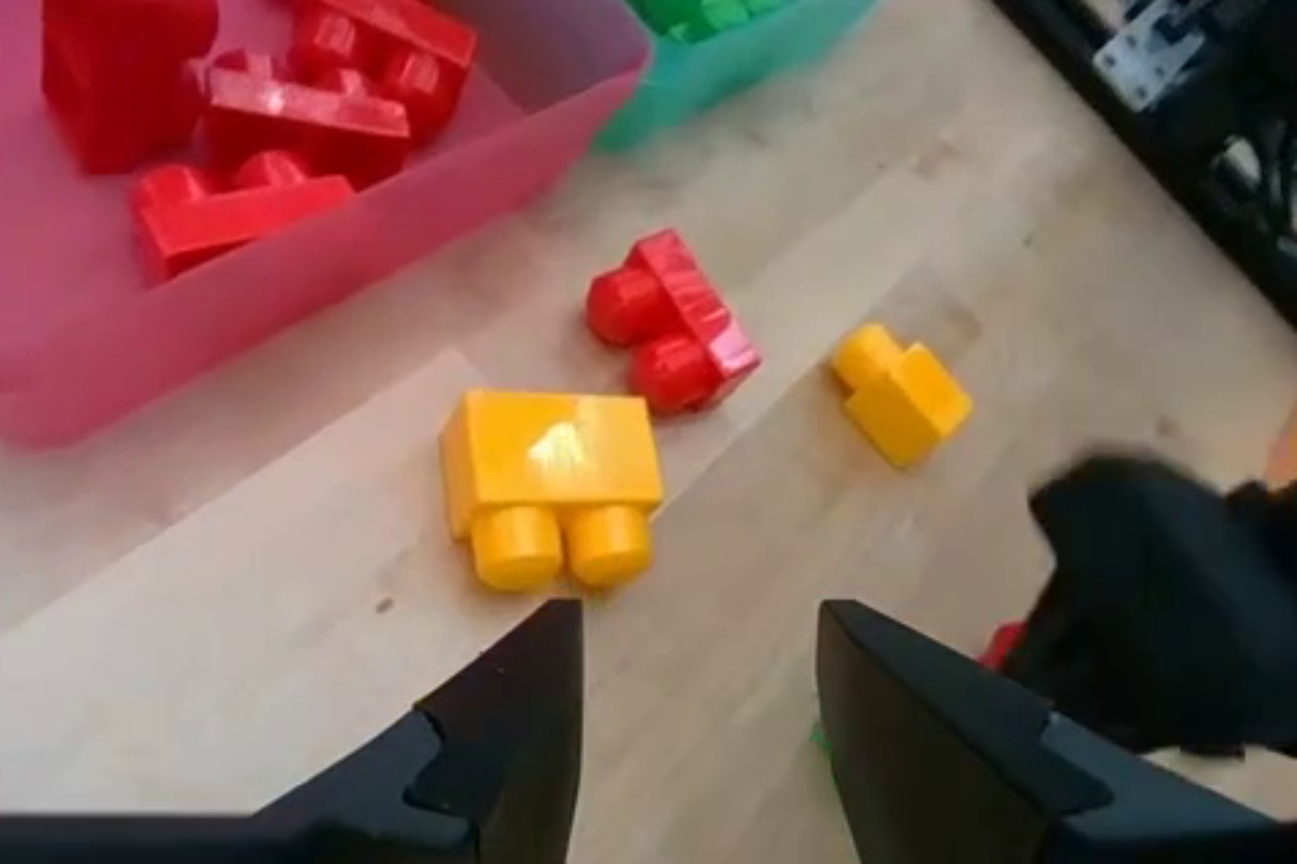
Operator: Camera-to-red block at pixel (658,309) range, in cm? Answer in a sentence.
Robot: It's about 33.3cm away.
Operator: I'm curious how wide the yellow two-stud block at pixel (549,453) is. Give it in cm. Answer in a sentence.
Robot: That'd be about 7.0cm.
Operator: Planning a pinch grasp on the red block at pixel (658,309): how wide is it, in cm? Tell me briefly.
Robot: Probably around 3.7cm.
